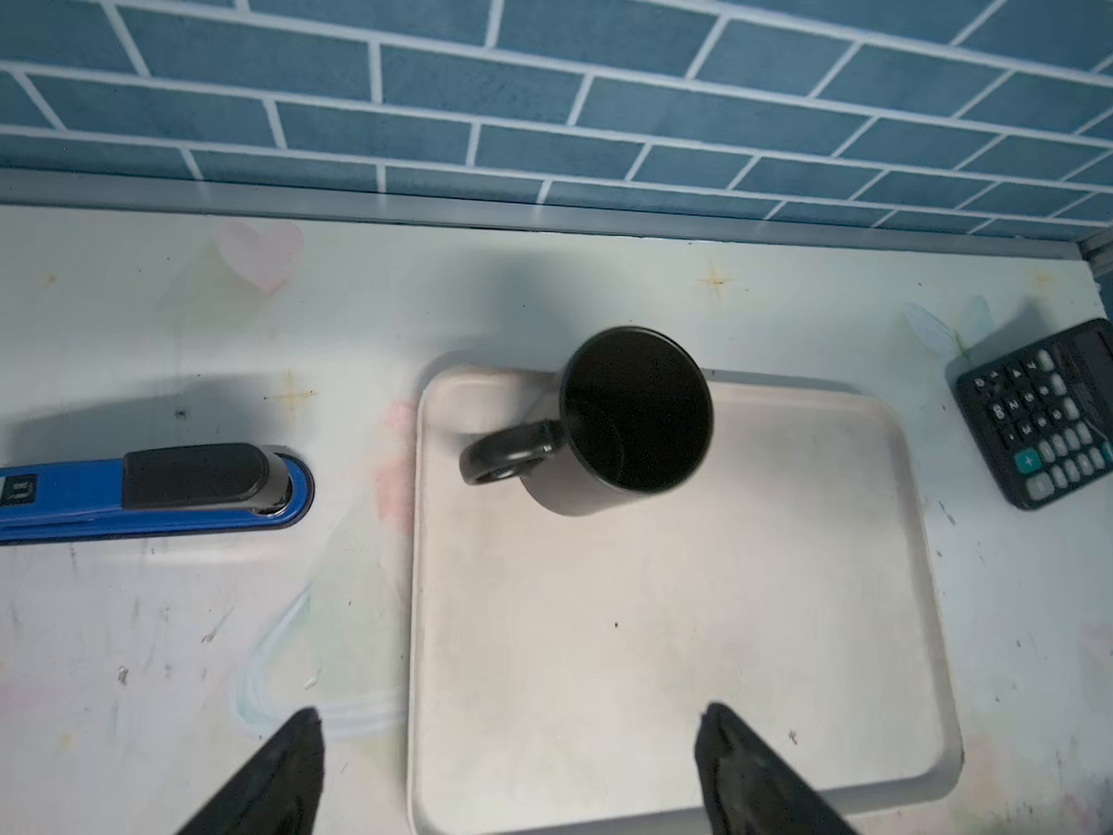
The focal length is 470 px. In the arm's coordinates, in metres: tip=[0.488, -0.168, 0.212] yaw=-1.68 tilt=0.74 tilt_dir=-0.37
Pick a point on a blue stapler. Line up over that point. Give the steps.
Blue stapler: pixel (133, 491)
Spot straight below the gripper: (428, 628)
Gap right in the image ≈ -0.139 m
Gap up in the image ≈ 0.064 m
Image right, in the arm's axes = (cos(yaw), sin(yaw)) = (cos(-1.68), sin(-1.68)) = (-0.109, -0.994)
Image up, in the arm's axes = (-sin(yaw), cos(yaw)) = (0.994, -0.109)
Move = gap right * image right + gap up * image up = -0.139 * (-0.109, -0.994) + 0.064 * (0.994, -0.109) = (0.079, 0.131) m
New position = tip + move = (0.488, -0.168) + (0.079, 0.131) = (0.567, -0.037) m
Length of the move = sqrt(0.079^2 + 0.131^2) = 0.153 m
Lined up to begin with (within 0.02 m)? 0.153 >= 0.02, so no
